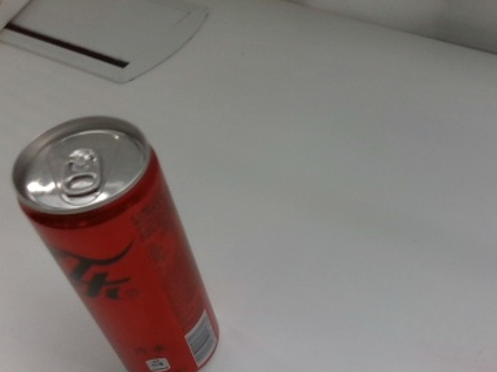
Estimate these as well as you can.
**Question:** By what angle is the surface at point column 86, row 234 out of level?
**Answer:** ~84 degrees

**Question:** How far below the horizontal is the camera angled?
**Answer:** ~45 degrees

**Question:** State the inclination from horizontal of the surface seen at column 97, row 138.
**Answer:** ~10 degrees

